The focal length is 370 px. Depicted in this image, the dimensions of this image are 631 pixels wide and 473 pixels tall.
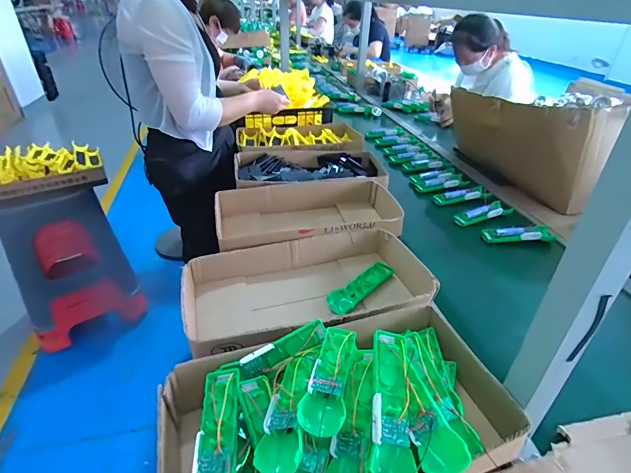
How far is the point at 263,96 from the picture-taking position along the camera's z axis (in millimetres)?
1104

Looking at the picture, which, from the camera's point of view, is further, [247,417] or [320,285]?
[320,285]

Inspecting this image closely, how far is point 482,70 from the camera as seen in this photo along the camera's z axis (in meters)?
1.696

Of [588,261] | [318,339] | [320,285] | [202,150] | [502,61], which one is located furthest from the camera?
[502,61]

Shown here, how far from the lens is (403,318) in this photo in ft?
1.942

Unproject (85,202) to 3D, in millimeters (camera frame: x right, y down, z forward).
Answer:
(-878, -130, 1421)

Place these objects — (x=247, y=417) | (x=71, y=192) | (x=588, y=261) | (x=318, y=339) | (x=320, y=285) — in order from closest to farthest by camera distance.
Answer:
(x=588, y=261)
(x=247, y=417)
(x=318, y=339)
(x=320, y=285)
(x=71, y=192)

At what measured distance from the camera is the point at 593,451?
1.594 ft

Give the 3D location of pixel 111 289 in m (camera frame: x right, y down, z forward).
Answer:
(-0.872, 0.225, 1.588)

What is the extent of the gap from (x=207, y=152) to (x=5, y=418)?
113.0 cm

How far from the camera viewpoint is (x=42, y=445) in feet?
3.919

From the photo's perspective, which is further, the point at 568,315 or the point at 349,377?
the point at 349,377

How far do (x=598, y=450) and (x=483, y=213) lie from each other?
60.2 centimetres

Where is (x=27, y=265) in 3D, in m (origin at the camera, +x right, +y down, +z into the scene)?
(-1.114, 0.112, 1.437)

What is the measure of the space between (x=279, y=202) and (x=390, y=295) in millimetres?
417

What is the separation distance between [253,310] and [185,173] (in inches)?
23.05

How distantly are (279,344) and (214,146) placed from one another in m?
0.758

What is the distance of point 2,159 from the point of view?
1.297 m

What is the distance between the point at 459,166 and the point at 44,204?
1.458 meters

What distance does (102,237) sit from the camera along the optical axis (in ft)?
5.095

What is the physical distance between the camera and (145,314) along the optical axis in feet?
5.411

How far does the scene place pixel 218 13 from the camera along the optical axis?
7.688 feet
